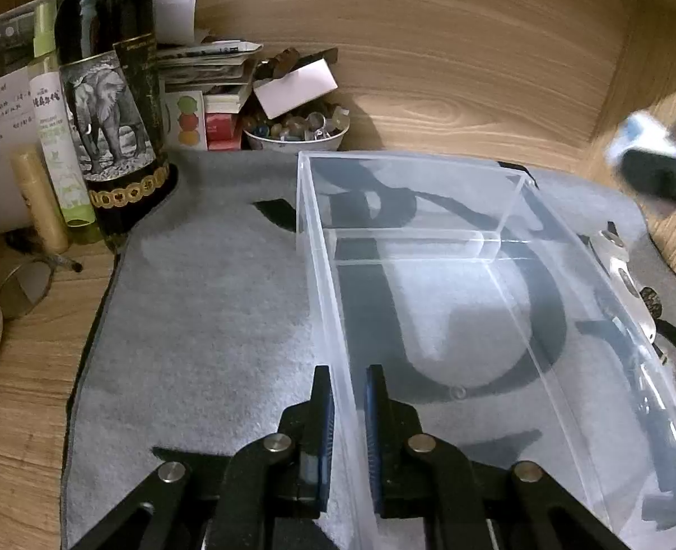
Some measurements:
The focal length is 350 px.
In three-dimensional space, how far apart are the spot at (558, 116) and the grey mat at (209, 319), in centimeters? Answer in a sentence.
Measured point to point, the spot at (558, 116) and the grey mat at (209, 319) are 52.4 centimeters apart.
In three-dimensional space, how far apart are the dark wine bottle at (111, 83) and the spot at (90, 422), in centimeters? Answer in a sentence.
Measured point to point, the dark wine bottle at (111, 83) and the spot at (90, 422) are 19.3 centimeters apart.
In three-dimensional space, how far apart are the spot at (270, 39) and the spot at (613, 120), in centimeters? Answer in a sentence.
Measured point to point, the spot at (270, 39) and the spot at (613, 120) are 49.8 centimeters apart.
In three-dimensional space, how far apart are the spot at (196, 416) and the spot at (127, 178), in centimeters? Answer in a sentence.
Measured point to point, the spot at (196, 416) and the spot at (127, 178) are 16.0 centimeters apart.
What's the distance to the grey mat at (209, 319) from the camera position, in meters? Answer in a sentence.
The grey mat at (209, 319) lies at roughly 0.196 meters from the camera.
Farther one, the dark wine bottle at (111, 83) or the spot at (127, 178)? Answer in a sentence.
Of the dark wine bottle at (111, 83) and the spot at (127, 178), the more remote from the camera is the spot at (127, 178).
